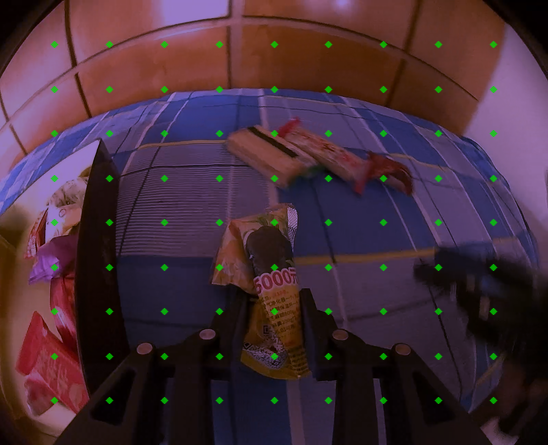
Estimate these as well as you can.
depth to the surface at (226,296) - 13.4 cm.
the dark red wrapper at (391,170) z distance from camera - 19.4 cm.
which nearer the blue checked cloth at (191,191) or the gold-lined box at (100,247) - The gold-lined box.
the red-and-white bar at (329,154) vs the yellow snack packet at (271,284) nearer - The yellow snack packet.
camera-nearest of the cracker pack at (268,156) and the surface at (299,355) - The surface at (299,355).
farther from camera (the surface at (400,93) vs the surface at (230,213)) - The surface at (400,93).
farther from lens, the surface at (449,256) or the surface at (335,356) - The surface at (449,256).
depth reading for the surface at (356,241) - 17.0 cm.
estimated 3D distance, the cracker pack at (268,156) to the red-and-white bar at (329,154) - 6.4 cm.
